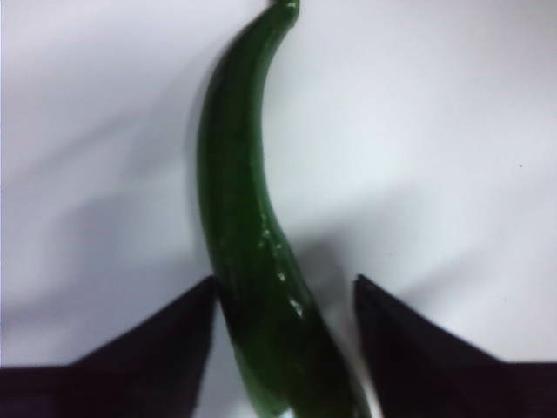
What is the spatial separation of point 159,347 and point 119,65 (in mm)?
109

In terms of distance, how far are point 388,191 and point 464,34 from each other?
70 mm

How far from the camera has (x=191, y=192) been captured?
0.148 m

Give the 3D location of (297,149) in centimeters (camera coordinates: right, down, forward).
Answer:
(0.5, -2.3, 14.9)

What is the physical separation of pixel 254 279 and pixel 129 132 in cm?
7.5

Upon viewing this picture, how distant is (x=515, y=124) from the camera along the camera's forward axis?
158mm

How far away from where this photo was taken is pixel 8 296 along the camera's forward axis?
0.138m

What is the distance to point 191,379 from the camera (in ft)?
0.355

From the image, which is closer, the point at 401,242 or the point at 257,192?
the point at 257,192

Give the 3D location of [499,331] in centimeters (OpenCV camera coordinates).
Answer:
(8.2, 4.7, 15.2)

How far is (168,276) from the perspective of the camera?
0.145 m

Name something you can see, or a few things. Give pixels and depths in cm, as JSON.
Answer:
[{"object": "cucumber", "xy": [244, 219], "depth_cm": 12.1}]

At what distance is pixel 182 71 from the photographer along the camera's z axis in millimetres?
151

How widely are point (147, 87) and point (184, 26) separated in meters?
0.028

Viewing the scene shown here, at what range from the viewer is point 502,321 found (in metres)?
0.153

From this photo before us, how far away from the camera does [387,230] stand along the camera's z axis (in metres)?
0.152
